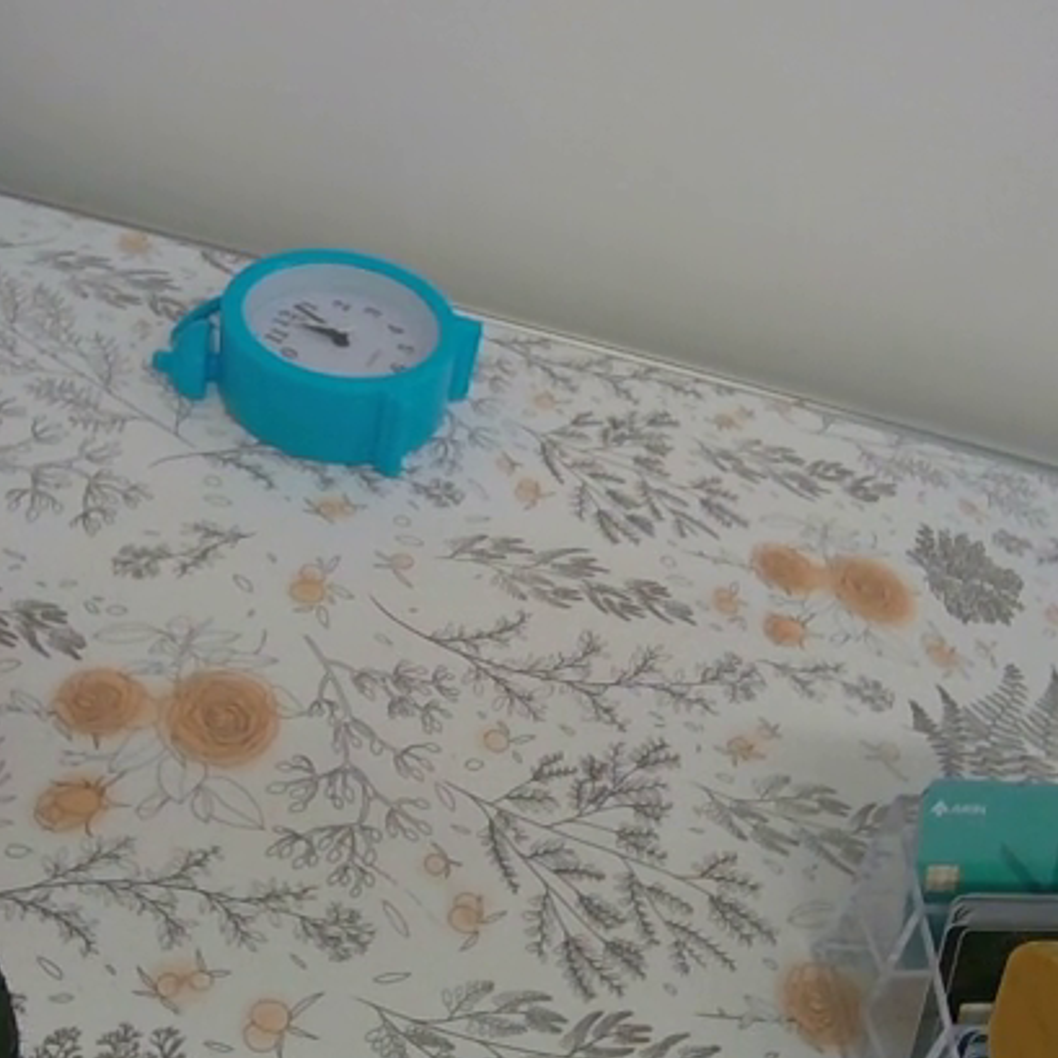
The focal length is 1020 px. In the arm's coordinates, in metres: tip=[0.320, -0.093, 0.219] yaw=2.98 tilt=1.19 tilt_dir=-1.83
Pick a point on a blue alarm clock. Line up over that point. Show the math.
Blue alarm clock: at (332, 353)
Spot straight below the gripper: below the picture
Error right in the picture ≈ -0.032 m
Error up in the picture ≈ 0.351 m
Picture right, in the arm's axes = (cos(yaw), sin(yaw)) = (cos(2.98), sin(2.98)) = (-0.987, 0.161)
Picture up, in the arm's axes = (-sin(yaw), cos(yaw)) = (-0.161, -0.987)
Move = error right * picture right + error up * picture up = -0.032 * (-0.987, 0.161) + 0.351 * (-0.161, -0.987) = (-0.025, -0.352) m
Goal = tip + move = (0.320, -0.093) + (-0.025, -0.352) = (0.295, -0.445) m
Length of the move = sqrt((-0.025)^2 + (-0.352)^2) = 0.353 m
Lined up before the move (within 0.02 m)? 0.353 >= 0.02, so no
